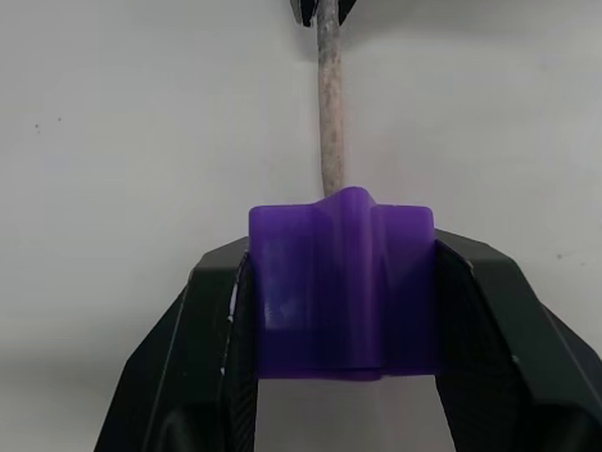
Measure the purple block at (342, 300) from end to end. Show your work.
Actual size ≈ 2.9 cm
Edge pixels: (340, 192), (345, 379)
Size in pixels = sqrt((345 - 340)^2 + (379 - 192)^2) = 187 px
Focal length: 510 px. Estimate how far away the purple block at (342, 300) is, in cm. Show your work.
Distance from the camera = focal length * actual size / size in pixels = 510 * 2.9 / 187 = 7.9 cm
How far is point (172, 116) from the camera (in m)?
0.109
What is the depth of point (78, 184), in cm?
10.4
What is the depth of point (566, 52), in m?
0.122
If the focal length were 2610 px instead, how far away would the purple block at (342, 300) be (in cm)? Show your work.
Distance from the camera = focal length * actual size / size in pixels = 2610 * 2.9 / 187 = 40.5 cm
